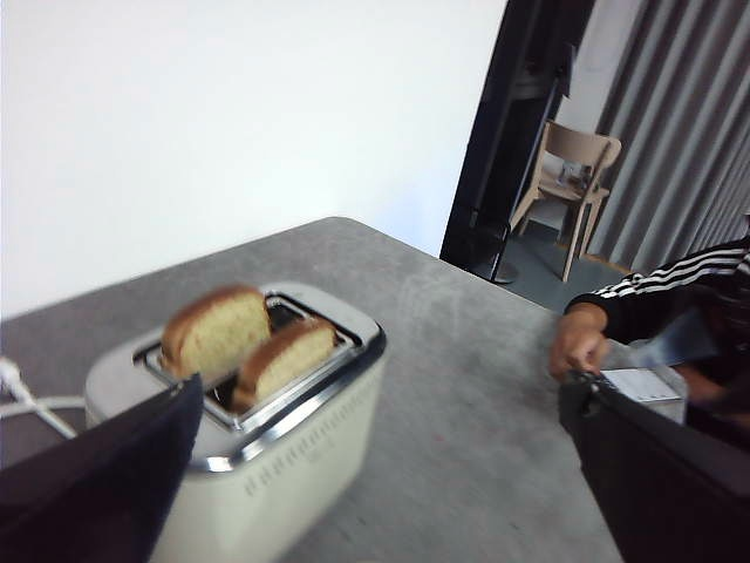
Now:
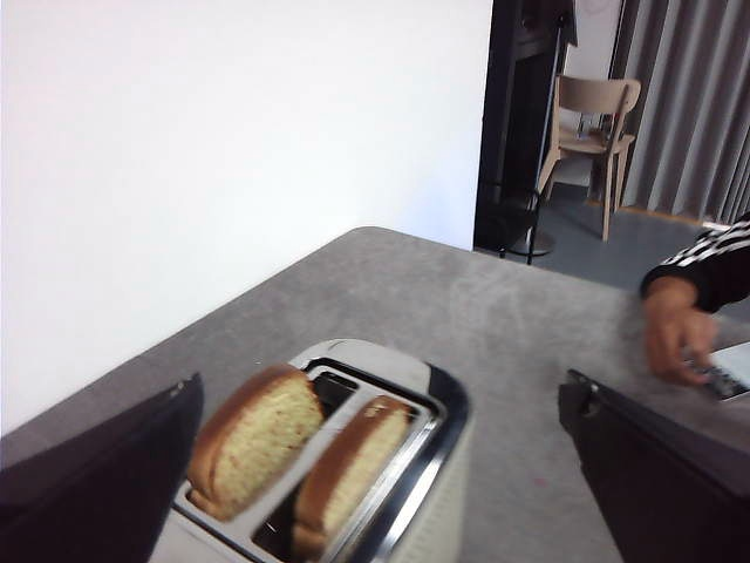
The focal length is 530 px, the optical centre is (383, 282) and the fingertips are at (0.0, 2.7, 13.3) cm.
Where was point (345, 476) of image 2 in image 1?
[279, 359]
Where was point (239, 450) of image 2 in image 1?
[203, 335]
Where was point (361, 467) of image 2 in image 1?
[292, 359]
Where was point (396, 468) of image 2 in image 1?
[318, 372]
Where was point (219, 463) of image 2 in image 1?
[187, 339]
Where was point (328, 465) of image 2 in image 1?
[268, 348]
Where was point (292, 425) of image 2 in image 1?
[245, 331]
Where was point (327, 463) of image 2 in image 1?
[267, 348]
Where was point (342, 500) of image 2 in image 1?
[273, 377]
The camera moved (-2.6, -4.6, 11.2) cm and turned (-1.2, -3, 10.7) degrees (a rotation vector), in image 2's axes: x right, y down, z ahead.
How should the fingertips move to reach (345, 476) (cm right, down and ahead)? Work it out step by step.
In image 1: (279, 359)
Lens distortion: small
Corrected for the turn = (279, 359) rotated by (1.2, 3, -10.7) degrees = (323, 362)
Parallax in y = 362 - 476 = -114 px
Pixels from centre = 362 - 282 = 80 px
Depth = (focal length × move down - pixels from centre × move ahead) / parallax = (530 × (-4.6) - 80 × 11.2) / (-114) = (-2438 - 896) / (-114) = -3334 / (-114) = 29.2 cm
Right of the camera = (x - centre x) × depth / focal length = (345 - 383) × 29.2 / 530 = -2.1 cm
Down from the camera = (y - centre y) × depth / focal length = (476 - 282) × 29.2 / 530 = 10.7 cm
From the fingertips = (right, down, depth) - fingertips = (-2.1, 10.7, 29.2) - (0.0, 2.7, 13.3) = (-2.1, 8.0, 15.9) cm
Between the fingers? no
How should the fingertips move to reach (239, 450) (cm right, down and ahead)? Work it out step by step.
In image 1: (203, 335)
Lens distortion: small
Corrected for the turn = (203, 335) rotated by (1.2, 3, -10.7) degrees = (245, 352)
Parallax in y = 352 - 450 = -98 px
Pixels from centre = 352 - 282 = 70 px
Depth = (focal length × move down - pixels from centre × move ahead) / parallax = (530 × (-4.6) - 70 × 11.2) / (-98) = (-2438 - 784) / (-98) = -3222 / (-98) = 32.9 cm
Right of the camera = (x - centre x) × depth / focal length = (239 - 383) × 32.9 / 530 = -8.9 cm
Down from the camera = (y - centre y) × depth / focal length = (450 - 282) × 32.9 / 530 = 10.4 cm
From the fingertips = (right, down, depth) - fingertips = (-8.9, 10.4, 32.9) - (0.0, 2.7, 13.3) = (-8.9, 7.7, 19.6) cm
Between the fingers? no
